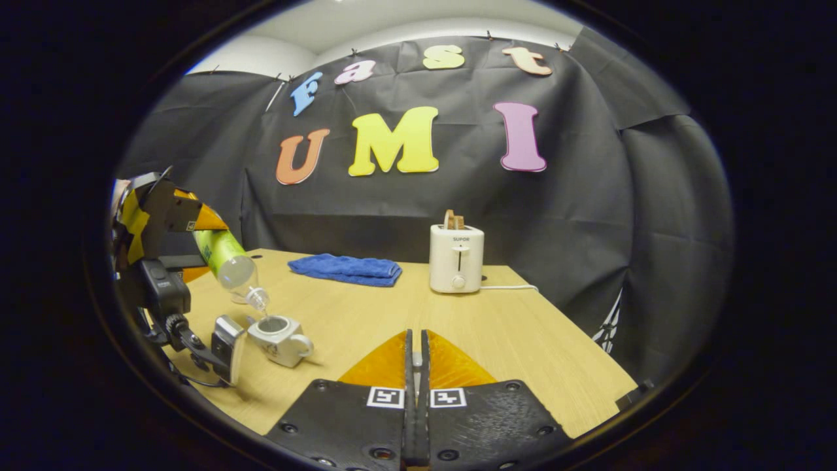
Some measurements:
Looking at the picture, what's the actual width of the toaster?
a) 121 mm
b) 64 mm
a
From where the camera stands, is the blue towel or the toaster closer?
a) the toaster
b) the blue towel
a
